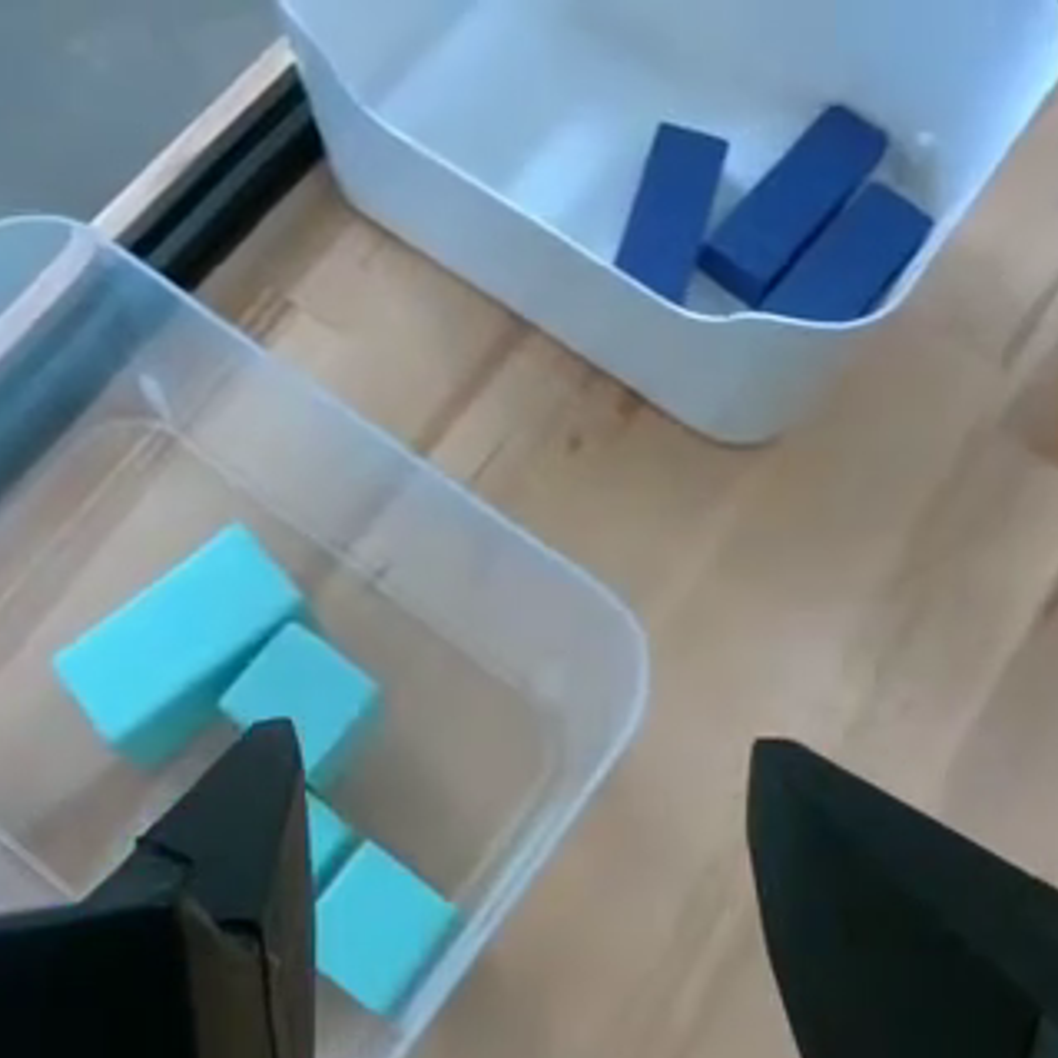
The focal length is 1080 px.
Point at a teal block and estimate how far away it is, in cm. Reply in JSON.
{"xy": [389, 917], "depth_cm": 25.4}
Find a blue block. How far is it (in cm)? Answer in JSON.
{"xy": [800, 194], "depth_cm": 34.5}
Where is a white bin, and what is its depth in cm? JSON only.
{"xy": [492, 101], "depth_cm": 36.9}
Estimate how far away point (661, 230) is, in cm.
33.8
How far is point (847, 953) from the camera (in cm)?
8.2
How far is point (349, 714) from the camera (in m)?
0.268
